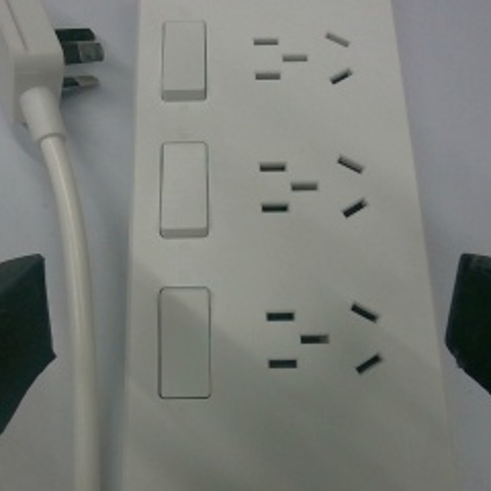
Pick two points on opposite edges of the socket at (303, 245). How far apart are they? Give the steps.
Real size ≈ 8.4 cm
Opposite edges: (131, 245), (424, 245)
Apparent size = 424 - 131 = 293 px
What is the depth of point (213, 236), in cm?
12.9
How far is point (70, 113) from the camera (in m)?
0.168
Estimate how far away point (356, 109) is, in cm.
13.8
